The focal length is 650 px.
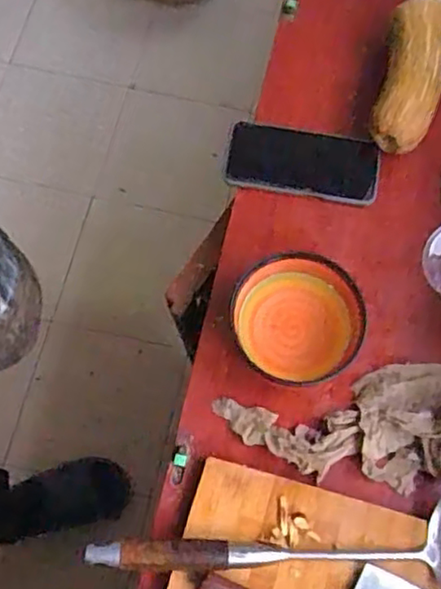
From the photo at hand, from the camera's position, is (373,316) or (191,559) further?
(373,316)

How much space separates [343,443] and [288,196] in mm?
264

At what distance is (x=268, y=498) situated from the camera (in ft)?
1.92

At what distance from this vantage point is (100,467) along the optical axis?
1.35 m

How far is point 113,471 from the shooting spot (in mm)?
1350

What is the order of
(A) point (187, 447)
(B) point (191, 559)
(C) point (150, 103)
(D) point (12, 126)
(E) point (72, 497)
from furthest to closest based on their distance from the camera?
(D) point (12, 126) → (C) point (150, 103) → (E) point (72, 497) → (A) point (187, 447) → (B) point (191, 559)

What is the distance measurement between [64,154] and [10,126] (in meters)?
0.22

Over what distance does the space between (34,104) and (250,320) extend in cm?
139.4

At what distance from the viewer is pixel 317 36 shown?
0.76 meters

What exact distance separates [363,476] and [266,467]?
91mm

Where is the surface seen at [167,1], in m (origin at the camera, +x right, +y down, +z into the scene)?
(-0.134, -0.759, 1.682)

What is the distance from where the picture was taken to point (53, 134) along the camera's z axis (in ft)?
5.92

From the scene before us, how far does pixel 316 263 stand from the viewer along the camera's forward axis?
609 millimetres

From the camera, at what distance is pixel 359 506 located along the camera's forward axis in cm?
58.9

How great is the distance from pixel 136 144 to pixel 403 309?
117.2 centimetres

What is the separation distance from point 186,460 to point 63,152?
4.427ft

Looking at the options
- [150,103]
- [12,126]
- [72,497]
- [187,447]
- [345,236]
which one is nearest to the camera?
[187,447]

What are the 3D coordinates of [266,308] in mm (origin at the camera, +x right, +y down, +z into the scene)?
(47, 14, 639)

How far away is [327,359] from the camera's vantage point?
24.85 inches

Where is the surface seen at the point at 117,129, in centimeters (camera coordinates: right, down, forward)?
(-26.4, -43.1, 171.2)

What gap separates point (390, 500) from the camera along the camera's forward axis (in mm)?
595

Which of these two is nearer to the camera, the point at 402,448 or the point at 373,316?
the point at 402,448

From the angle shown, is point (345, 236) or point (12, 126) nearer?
point (345, 236)
